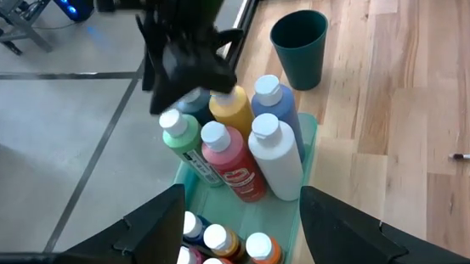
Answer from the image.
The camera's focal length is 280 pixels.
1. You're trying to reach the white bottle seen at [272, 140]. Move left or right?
right
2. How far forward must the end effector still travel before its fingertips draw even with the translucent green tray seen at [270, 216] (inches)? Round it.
around 10in
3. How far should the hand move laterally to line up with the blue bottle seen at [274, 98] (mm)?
right by 48mm
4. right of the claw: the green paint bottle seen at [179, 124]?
no
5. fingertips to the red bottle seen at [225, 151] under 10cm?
no
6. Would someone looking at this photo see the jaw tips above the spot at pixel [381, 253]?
yes
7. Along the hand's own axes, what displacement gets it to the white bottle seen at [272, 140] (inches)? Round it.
right by 2in / down by 1in / forward by 6in
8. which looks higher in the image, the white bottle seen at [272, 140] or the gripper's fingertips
the white bottle seen at [272, 140]
